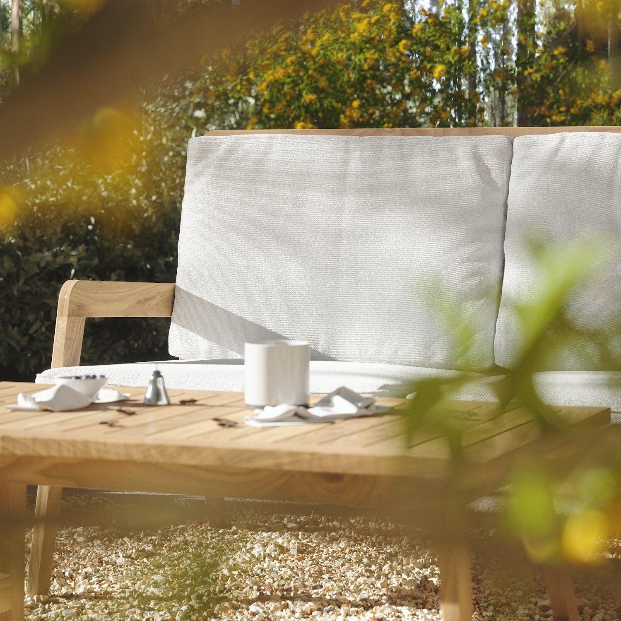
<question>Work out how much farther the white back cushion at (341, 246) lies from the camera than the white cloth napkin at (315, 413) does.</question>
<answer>Around 91 centimeters, I think.</answer>
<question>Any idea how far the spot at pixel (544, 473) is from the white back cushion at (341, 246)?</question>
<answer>I get 182 centimeters.</answer>
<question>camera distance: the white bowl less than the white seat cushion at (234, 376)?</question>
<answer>yes</answer>
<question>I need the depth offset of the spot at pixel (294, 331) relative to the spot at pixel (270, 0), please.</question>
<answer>Just about 176 centimeters.</answer>
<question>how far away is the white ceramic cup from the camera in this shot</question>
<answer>About 193 centimeters.</answer>
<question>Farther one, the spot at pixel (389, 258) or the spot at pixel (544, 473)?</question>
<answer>That's the spot at pixel (389, 258).</answer>
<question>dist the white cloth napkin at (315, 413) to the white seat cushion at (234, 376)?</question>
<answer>~55 centimeters</answer>
